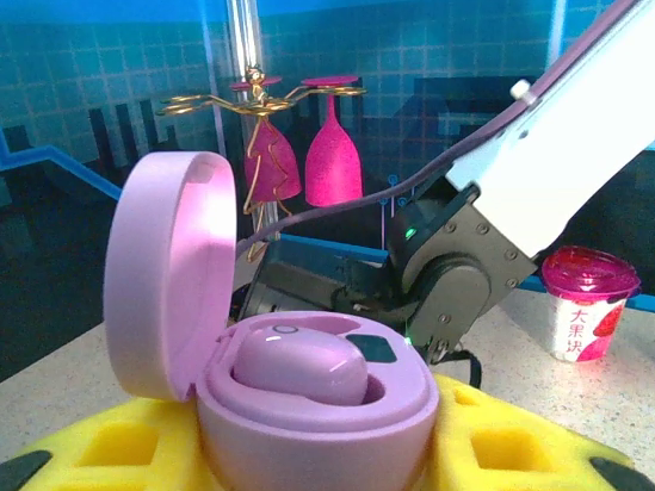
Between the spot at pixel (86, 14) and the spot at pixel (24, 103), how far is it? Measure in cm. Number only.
14.8
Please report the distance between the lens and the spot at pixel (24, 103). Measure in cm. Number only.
53.3
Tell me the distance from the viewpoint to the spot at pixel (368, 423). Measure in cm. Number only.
6.7
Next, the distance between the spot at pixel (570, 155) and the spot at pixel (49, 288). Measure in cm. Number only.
61.4
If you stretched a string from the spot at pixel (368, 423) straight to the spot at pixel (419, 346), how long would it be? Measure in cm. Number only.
19.8
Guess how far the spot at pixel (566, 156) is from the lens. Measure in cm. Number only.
23.4
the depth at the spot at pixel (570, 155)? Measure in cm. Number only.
23.4
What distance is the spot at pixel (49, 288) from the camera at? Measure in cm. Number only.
59.4
